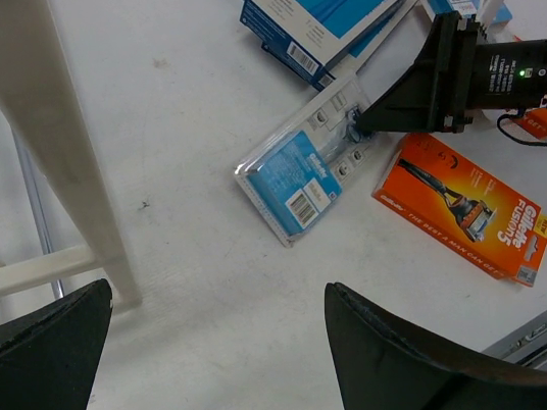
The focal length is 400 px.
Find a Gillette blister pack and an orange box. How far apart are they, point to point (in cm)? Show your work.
Gillette blister pack: at (294, 176), depth ≈ 40.0 cm
Orange box: at (431, 185), depth ≈ 44.3 cm
Gap in the image plane ≈ 15.9 cm
Depth gap = 44.3 - 40.0 = 4.3 cm
Distance = sqrt(gap in the image plane^2 + depth gap^2) = sqrt(15.9^2 + 4.3^2) = 16.5 cm
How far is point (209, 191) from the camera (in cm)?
42.3
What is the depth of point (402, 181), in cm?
43.8
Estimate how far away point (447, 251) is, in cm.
45.2
